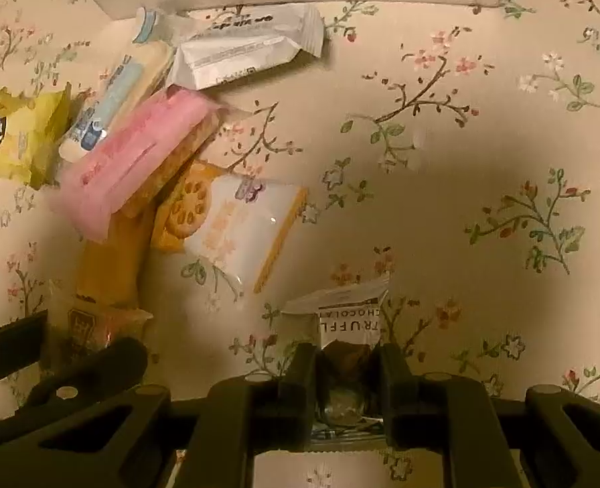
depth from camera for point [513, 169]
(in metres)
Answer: 0.200
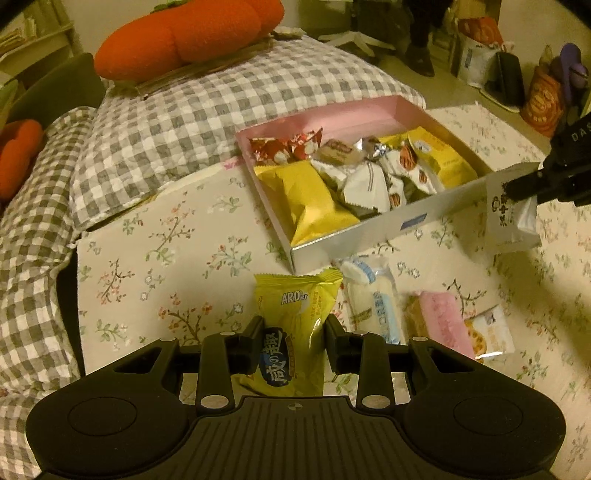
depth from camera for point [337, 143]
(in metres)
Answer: 0.313
